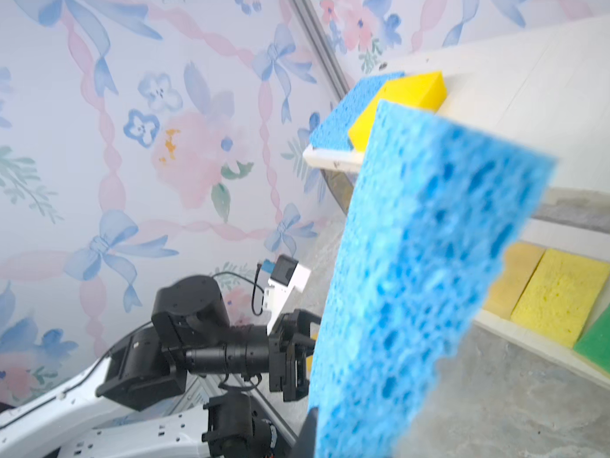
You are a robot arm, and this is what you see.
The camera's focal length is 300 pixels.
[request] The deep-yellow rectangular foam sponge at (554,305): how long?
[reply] Approx. 12.2 cm.
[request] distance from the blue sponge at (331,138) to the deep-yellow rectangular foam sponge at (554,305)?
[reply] Approx. 36.0 cm.
